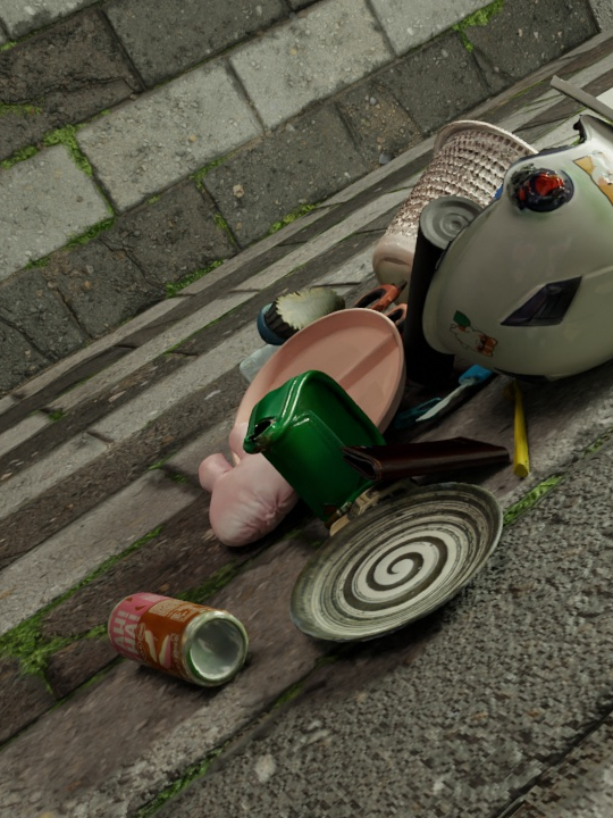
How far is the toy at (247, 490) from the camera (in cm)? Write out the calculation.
Edges: (205, 457), (271, 531)
Real size ≈ 10.0 cm
Size in the image = √((271 - 205)² + (531 - 457)²) = 99 px
Focal length ≈ 1040 px
Distance = focal length · real size / size in the image = 1040 · 10.0 / 99 = 105.1 cm
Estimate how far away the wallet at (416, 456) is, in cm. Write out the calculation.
Edges: (351, 466), (509, 452)
Real size ≈ 13.8 cm
Size in the image = √((509 - 351)² + (466 - 452)²) = 159 px
Distance = focal length · real size / size in the image = 1040 · 13.8 / 159 = 90.3 cm
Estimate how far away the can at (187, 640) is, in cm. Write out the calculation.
Edges: (109, 619), (247, 658)
Real size ≈ 11.5 cm
Size in the image = √((247 - 109)² + (658 - 619)²) = 143 px
Distance = focal length · real size / size in the image = 1040 · 11.5 / 143 = 83.6 cm
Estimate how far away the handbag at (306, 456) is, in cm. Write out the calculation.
Edges: (268, 393), (367, 491)
Real size ≈ 12.7 cm
Size in the image = √((367 - 268)² + (491 - 393)²) = 139 px
Distance = focal length · real size / size in the image = 1040 · 12.7 / 139 = 95.0 cm
